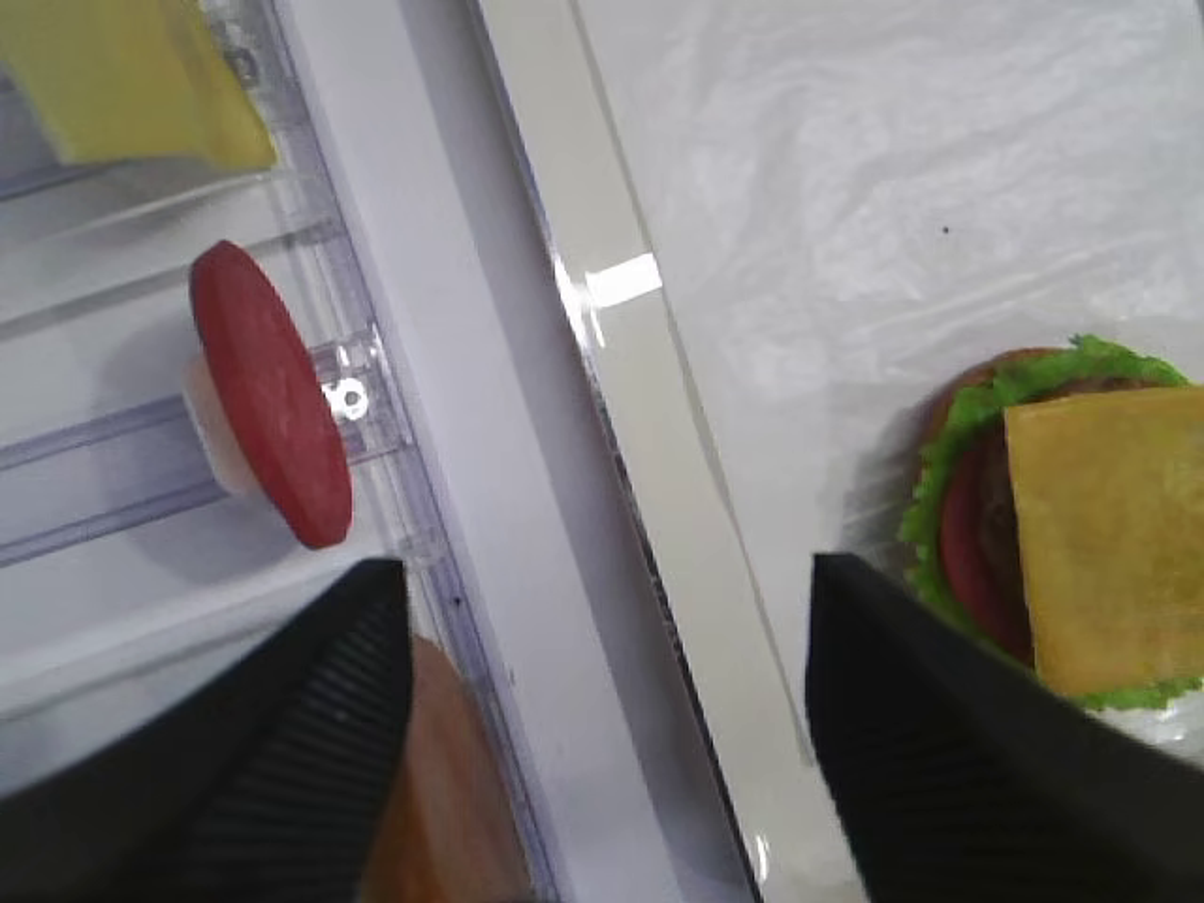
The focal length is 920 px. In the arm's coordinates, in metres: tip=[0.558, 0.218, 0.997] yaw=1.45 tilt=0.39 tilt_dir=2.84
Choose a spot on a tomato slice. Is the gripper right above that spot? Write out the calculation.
Tomato slice: at (266, 380)
Where the gripper would land: (562, 500)
Gap right in the picture: about -0.074 m
Gap up in the picture: about 0.036 m
Picture right, in the arm's axes = (cos(yaw), sin(yaw)) = (cos(1.45), sin(1.45)) = (0.121, 0.993)
Picture up, in the arm's axes = (-sin(yaw), cos(yaw)) = (-0.993, 0.121)
Move = gap right * picture right + gap up * picture up = -0.074 * (0.121, 0.993) + 0.036 * (-0.993, 0.121) = (-0.045, -0.069) m
New position = tip + move = (0.558, 0.218) + (-0.045, -0.069) = (0.513, 0.149) m
Distance to move = sqrt((-0.045)^2 + (-0.069)^2) = 0.082 m
Lined up (within 0.02 m)? 0.082 >= 0.02, so no
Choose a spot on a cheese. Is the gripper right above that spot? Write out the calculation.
Cheese: at (1105, 465)
Where the gripper would land: (562, 500)
Gap right in the picture: about 0.150 m
Gap up in the picture: about 0.012 m
Picture right, in the arm's axes = (cos(yaw), sin(yaw)) = (cos(1.45), sin(1.45)) = (0.121, 0.993)
Picture up, in the arm's axes = (-sin(yaw), cos(yaw)) = (-0.993, 0.121)
Move = gap right * picture right + gap up * picture up = 0.150 * (0.121, 0.993) + 0.012 * (-0.993, 0.121) = (0.006, 0.150) m
New position = tip + move = (0.558, 0.218) + (0.006, 0.150) = (0.564, 0.368) m
Distance to move = sqrt(0.006^2 + 0.150^2) = 0.150 m
Lined up (within 0.02 m)? 0.150 >= 0.02, so no
